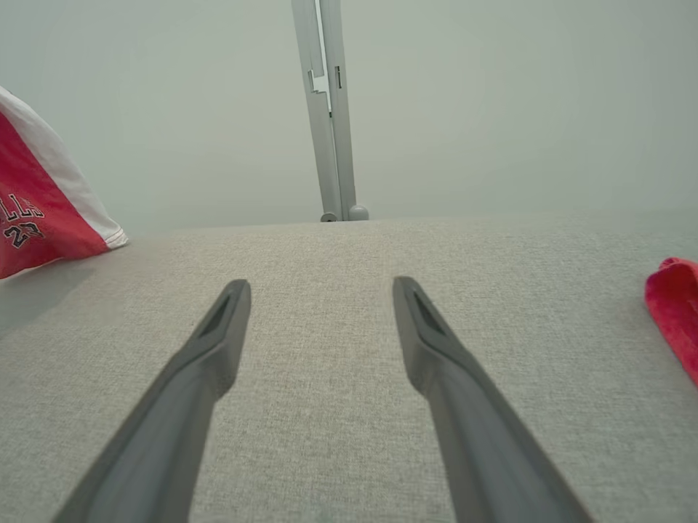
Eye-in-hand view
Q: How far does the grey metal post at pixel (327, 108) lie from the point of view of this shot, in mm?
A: About 656 mm.
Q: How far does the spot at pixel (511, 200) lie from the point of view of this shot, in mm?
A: About 721 mm.
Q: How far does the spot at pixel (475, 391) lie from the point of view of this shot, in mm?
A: About 72 mm.
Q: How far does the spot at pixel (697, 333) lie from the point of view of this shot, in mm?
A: About 224 mm.
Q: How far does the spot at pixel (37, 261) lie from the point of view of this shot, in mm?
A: About 374 mm.
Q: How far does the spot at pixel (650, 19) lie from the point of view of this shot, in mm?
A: About 549 mm.
